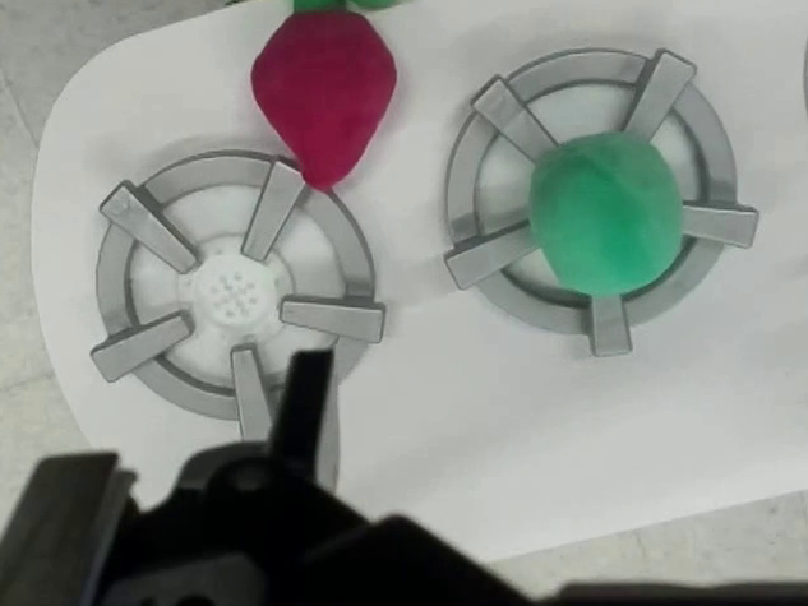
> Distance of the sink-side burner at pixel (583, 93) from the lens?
~16.4 inches
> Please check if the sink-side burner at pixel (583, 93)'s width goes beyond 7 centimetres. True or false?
True
